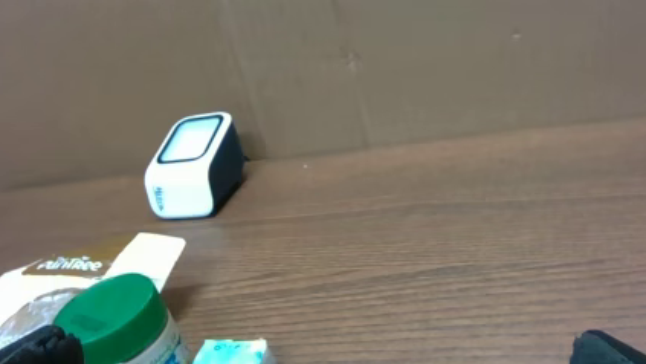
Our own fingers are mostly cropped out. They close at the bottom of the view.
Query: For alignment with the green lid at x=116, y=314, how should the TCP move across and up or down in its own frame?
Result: Left 135 millimeters, down 134 millimeters.
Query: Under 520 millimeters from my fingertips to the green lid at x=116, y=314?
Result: Yes.
